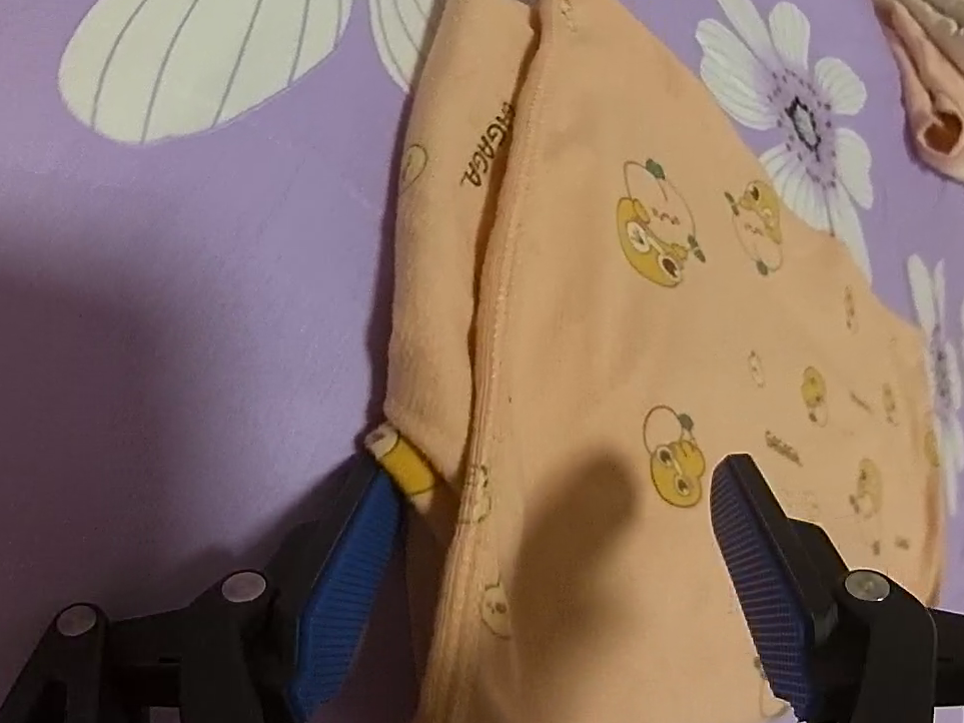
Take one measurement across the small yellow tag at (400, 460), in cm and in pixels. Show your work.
Physical span ≈ 1.5 cm
Endpoints: (374, 429), (426, 491)
Span in pixels = sqrt((426 - 374)^2 + (491 - 429)^2) = 81 px
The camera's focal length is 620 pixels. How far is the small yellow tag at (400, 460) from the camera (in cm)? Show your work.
Distance from the camera = focal length * physical span / span in pixels = 620 * 1.5 / 81 = 11.5 cm
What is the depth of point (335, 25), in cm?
13.3
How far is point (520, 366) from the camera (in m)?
0.131
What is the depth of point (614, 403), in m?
0.147
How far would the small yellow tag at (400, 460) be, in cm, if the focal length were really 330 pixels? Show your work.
Distance from the camera = focal length * physical span / span in pixels = 330 * 1.5 / 81 = 6.1 cm
